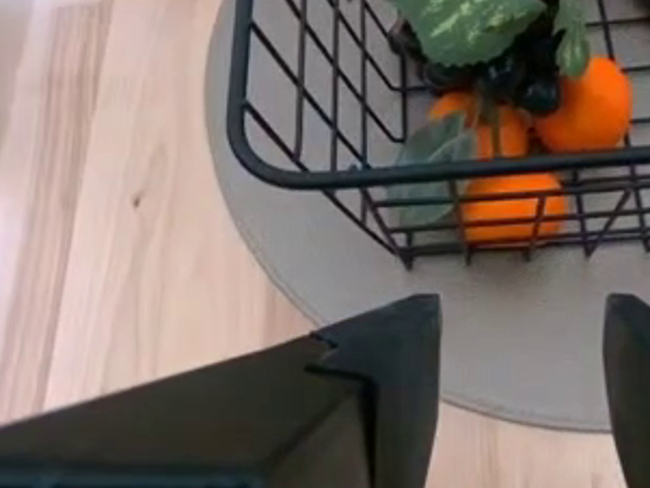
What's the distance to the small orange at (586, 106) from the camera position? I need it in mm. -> Around 244 millimetres
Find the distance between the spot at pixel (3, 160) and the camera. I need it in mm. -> Around 365 millimetres
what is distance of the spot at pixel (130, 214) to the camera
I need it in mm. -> Around 333 millimetres
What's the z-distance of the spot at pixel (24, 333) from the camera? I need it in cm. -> Around 32.0 centimetres
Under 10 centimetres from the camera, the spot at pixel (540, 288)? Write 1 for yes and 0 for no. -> 0
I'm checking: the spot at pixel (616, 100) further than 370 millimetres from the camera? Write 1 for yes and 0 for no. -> 0
